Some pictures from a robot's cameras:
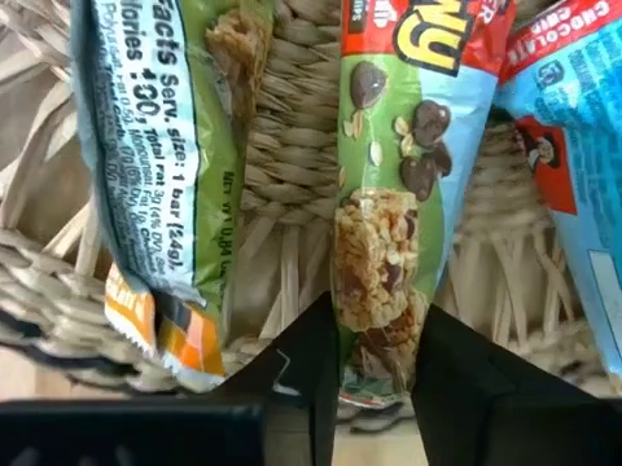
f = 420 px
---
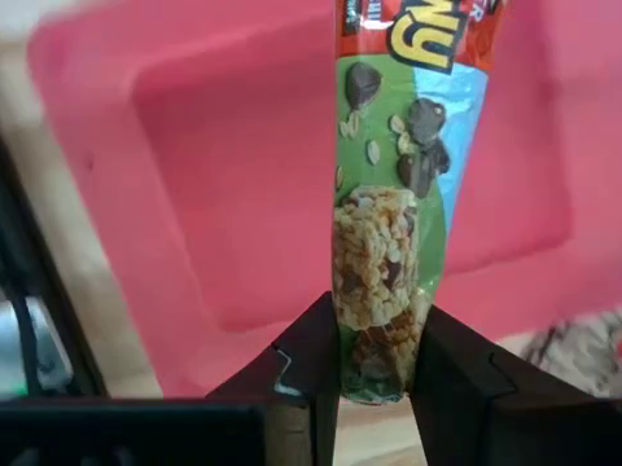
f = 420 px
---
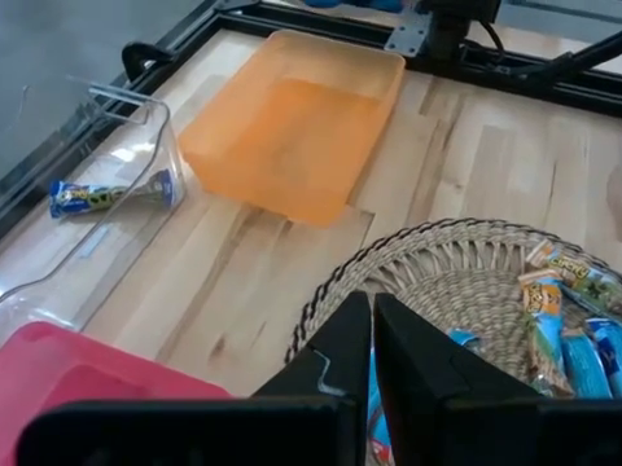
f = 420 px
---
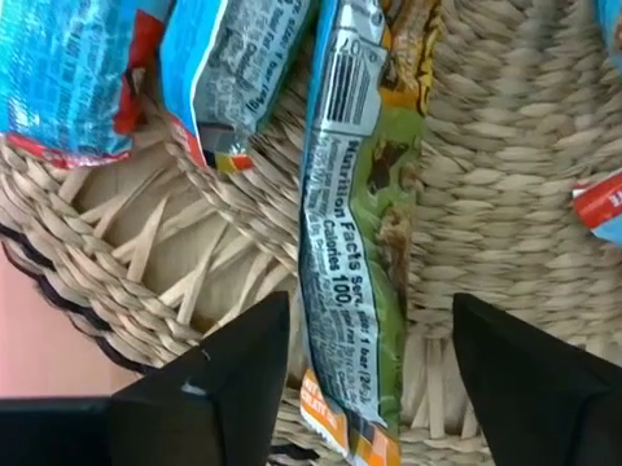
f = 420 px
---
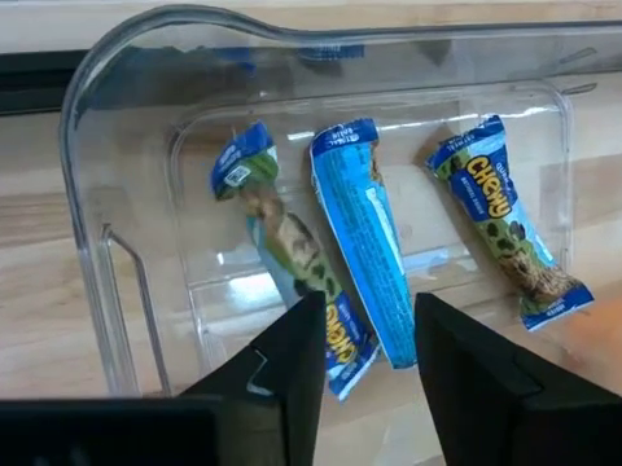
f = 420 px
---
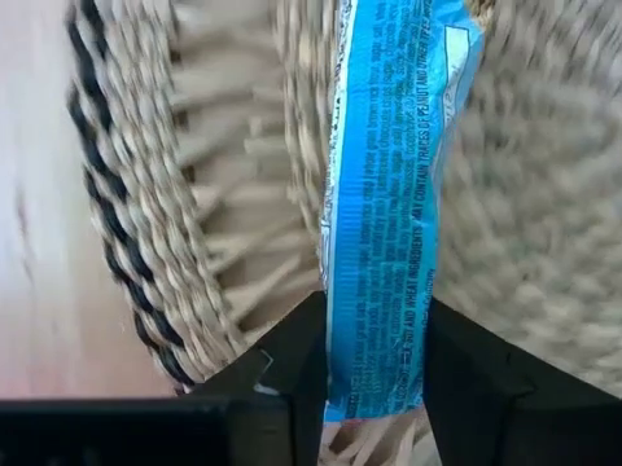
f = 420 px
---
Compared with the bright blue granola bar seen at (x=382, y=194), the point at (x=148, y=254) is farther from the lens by 4.2 cm.
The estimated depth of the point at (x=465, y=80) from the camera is 9.4 cm.
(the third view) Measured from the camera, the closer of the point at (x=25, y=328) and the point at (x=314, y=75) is the point at (x=25, y=328).
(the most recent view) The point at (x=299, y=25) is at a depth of 12.2 cm.
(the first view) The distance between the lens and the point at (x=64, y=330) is 10.3 cm.
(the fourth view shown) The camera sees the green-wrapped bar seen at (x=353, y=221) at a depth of 9.3 cm.
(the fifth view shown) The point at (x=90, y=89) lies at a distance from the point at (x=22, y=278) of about 8.7 cm.
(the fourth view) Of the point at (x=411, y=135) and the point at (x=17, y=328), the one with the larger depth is the point at (x=17, y=328).
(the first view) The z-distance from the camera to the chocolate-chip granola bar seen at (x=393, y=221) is 7.3 cm.
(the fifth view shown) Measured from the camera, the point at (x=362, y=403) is 24.1 cm away.
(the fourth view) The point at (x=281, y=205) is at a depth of 11.8 cm.
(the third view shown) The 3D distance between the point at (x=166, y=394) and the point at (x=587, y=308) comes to 38.5 cm.
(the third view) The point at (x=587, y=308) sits 37.7 cm from the camera.
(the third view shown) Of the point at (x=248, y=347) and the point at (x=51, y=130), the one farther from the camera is the point at (x=51, y=130).
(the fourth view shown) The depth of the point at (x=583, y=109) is 10.6 cm.
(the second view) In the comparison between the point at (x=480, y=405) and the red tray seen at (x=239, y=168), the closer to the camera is the point at (x=480, y=405).
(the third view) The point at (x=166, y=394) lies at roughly 35.1 cm from the camera.
